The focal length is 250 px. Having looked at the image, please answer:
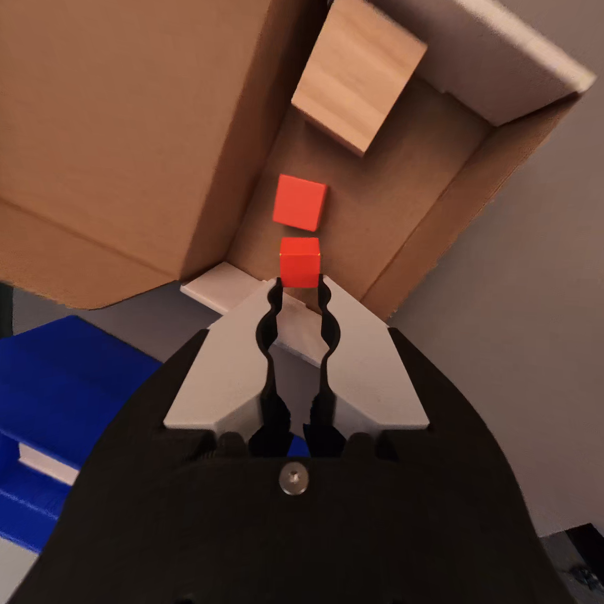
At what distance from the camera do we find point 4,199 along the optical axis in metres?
0.120

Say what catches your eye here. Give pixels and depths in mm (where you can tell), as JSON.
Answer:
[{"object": "blue bin", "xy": [58, 408], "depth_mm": 172}, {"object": "white closed box", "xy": [42, 461]}, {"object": "open cardboard mailer box", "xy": [425, 209], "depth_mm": 153}, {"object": "small red cube", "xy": [299, 261], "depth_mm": 128}, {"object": "larger plain wooden cube", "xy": [358, 73], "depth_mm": 101}]

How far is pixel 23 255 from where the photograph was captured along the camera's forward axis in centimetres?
10.3

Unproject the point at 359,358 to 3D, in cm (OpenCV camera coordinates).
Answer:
(1.9, 1.8, 8.2)

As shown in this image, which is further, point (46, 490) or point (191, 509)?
point (46, 490)

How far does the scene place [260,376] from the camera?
0.076 meters

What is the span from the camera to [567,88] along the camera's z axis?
84mm

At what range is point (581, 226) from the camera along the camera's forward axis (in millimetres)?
143

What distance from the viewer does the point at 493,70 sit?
0.095 m

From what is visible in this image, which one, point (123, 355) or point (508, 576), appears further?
point (123, 355)

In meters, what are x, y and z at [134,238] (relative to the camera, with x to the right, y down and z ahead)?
(-0.085, -0.032, 0.128)

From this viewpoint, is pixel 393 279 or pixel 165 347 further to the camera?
pixel 165 347

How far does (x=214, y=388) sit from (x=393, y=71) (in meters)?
0.133

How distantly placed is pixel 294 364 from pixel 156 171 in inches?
6.58

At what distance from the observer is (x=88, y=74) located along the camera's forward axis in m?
0.097

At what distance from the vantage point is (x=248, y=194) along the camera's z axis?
0.522 feet

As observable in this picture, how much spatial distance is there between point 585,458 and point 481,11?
12.29 inches

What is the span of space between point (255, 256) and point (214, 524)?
15.9cm
